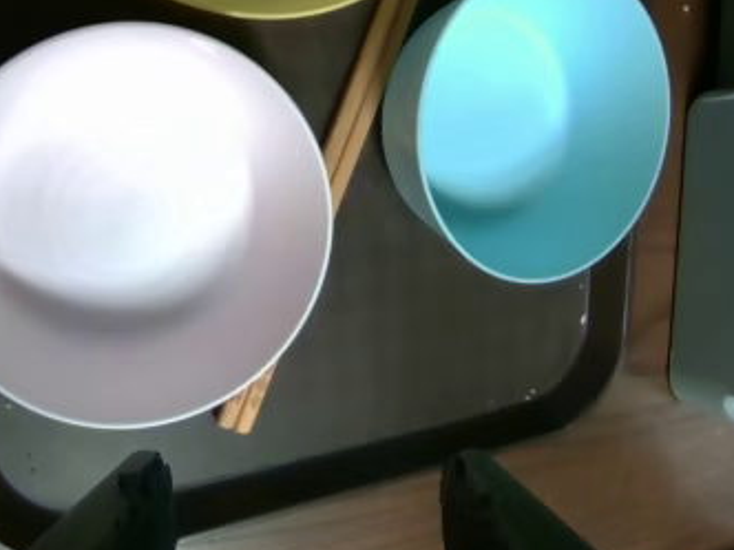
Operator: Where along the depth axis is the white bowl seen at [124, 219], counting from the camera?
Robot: Around 24.2 cm.
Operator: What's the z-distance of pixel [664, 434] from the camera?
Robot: Around 41.6 cm.
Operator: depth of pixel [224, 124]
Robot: Maybe 24.3 cm.
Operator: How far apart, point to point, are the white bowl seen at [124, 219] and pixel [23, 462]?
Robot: It comes to 9.3 cm.
